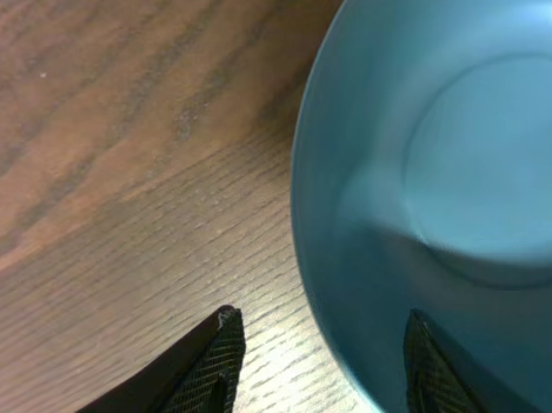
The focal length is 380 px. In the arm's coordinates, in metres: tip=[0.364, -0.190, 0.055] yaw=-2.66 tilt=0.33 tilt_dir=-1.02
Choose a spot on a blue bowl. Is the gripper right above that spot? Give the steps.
Blue bowl: at (496, 179)
Going straight down, the gripper lands at: (318, 339)
Error right in the image ≈ 0.067 m
Error up in the image ≈ 0.038 m
Image right, in the arm's axes = (cos(yaw), sin(yaw)) = (cos(-2.66), sin(-2.66)) = (-0.886, -0.463)
Image up, in the arm's axes = (-sin(yaw), cos(yaw)) = (0.463, -0.886)
Move = error right × image right + error up × image up = 0.067 × (-0.886, -0.463) + 0.038 × (0.463, -0.886) = (-0.042, -0.065) m
New position = tip + move = (0.364, -0.190) + (-0.042, -0.065) = (0.322, -0.255) m
Length of the move = √((-0.042)² + (-0.065)²) = 0.077 m
Lined up (within 0.02 m)? 0.077 ≥ 0.02, so no
